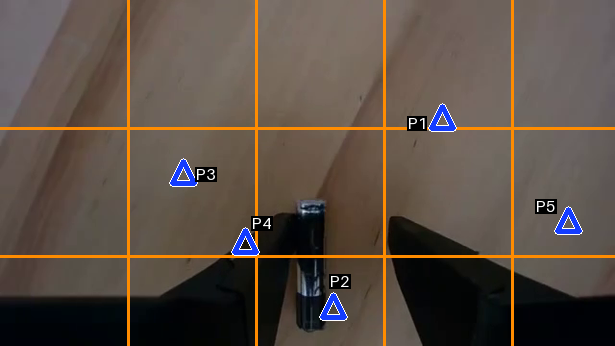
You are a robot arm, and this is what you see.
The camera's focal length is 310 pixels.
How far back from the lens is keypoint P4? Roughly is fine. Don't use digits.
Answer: eight centimetres
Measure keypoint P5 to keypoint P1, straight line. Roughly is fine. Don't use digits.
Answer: seven centimetres
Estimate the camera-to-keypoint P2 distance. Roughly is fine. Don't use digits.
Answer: ten centimetres
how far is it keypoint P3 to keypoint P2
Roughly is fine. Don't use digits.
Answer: seven centimetres
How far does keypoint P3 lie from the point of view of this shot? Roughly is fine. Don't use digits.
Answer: nine centimetres
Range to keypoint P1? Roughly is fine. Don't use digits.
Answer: ten centimetres
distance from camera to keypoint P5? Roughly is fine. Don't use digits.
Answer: twelve centimetres
